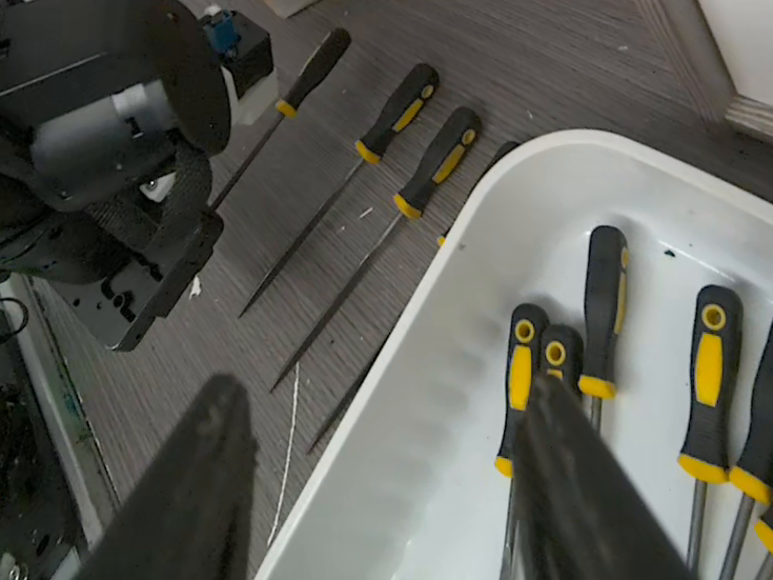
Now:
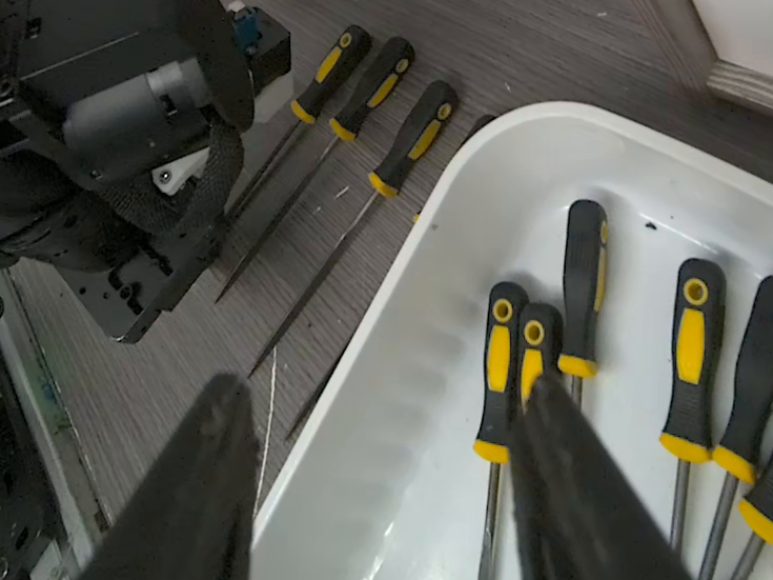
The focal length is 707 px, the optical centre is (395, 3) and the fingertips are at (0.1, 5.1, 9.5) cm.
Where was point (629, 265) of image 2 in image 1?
[648, 290]
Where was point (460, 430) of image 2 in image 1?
[480, 446]
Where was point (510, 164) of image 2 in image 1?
[534, 189]
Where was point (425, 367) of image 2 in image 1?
[448, 385]
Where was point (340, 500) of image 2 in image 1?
[362, 512]
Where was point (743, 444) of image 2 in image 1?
[759, 466]
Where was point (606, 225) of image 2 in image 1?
[626, 252]
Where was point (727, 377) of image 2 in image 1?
[743, 401]
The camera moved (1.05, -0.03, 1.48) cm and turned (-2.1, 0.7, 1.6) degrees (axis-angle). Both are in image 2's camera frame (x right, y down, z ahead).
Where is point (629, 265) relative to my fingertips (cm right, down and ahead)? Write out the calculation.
In image 1: (648, 290)
Lens distortion: small
Without the rotation = (648, 290) rotated by (2.1, -0.7, -1.6) degrees = (642, 252)
Shift in x = 642 - 629 = 13 px
Pixels from centre = 642 - 395 = 247 px
Depth = (focal length × move right - pixels from centre × move ahead) / shift = (707 × 1.05 - 247 × 1.48) / 13 = (742.35 - 365.56) / 13 = 376.79 / 13 = 29.0 cm
Right of the camera ≈ 9.6 cm
Down from the camera ≈ 10.0 cm
From the fingertips = (right, down, depth) - fingertips = (9.6, 10.0, 29.0) - (0.1, 5.1, 9.5) = (9.5, 4.9, 19.5) cm
Between the fingers? no
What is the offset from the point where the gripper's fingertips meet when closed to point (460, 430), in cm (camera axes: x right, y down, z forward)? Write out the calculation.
In image 1: (480, 446)
Lens distortion: small
Without the rotation = (480, 446) rotated by (2.1, -0.7, -1.6) degrees = (481, 408)
Shift in y = 408 - 430 = -22 px
Pixels from centre = 408 - 3 = 405 px
Depth = (focal length × move down - pixels from centre × move ahead) / shift = (707 × (-0.03) - 405 × 1.48) / (-22) = (-21.21 - 599.4) / (-22) = -620.61 / (-22) = 28.2 cm
Right of the camera ≈ 2.6 cm
Down from the camera ≈ 15.9 cm
From the fingertips = (right, down, depth) - fingertips = (2.6, 15.9, 28.2) - (0.1, 5.1, 9.5) = (2.5, 10.8, 18.7) cm
Between the fingers? no
